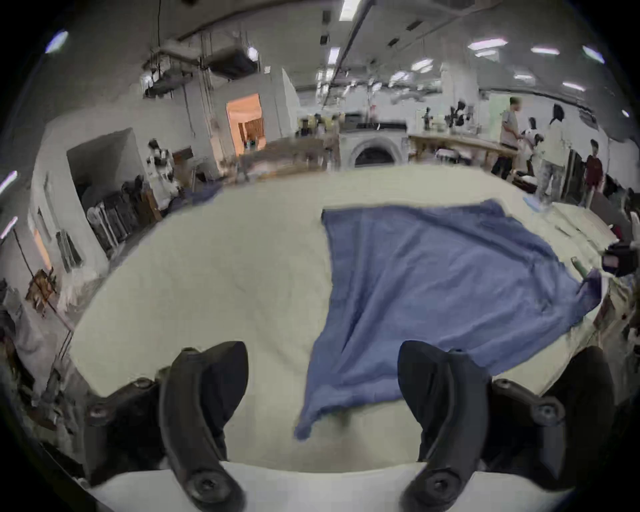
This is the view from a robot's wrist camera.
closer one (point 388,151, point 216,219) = point 216,219
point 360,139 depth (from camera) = 1.26 m
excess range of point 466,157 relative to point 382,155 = 1.64 m
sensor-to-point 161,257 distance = 0.46 m
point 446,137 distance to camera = 1.19 m
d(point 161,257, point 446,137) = 2.04 m
